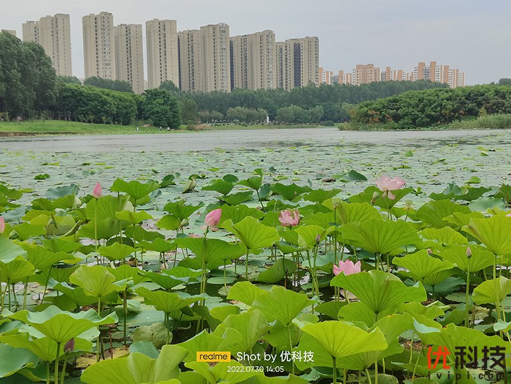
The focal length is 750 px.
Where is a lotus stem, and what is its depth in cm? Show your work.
Pixel: (467, 299)
Edge pixels: (466, 327), (468, 271)
Size in the image = √((468 - 466)² + (327 - 271)²) = 56 px
Physical size ≈ 32.5 cm
Distance from the camera = focal length · physical size / size in the image = 750 · 32.5 / 56 = 435.3 cm
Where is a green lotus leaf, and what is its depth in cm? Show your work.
Pixel: (62, 322)
Edge pixels: (5, 315), (116, 322)
Size in the image = √((116 - 5)² + (322 - 315)²) = 111 px
Physical size ≈ 54.4 cm
Distance from the camera = focal length · physical size / size in the image = 750 · 54.4 / 111 = 367.6 cm
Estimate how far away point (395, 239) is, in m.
4.856
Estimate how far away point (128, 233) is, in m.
6.381
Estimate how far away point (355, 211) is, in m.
5.693
